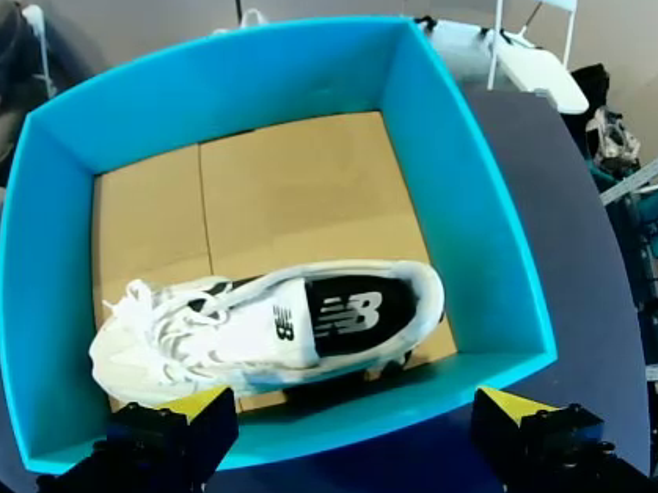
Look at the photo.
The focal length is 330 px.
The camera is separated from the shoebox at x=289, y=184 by 32.2cm.
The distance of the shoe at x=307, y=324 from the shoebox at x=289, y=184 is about 18.4cm.
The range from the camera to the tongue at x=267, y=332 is 19.0cm.
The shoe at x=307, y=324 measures 6.8cm across.
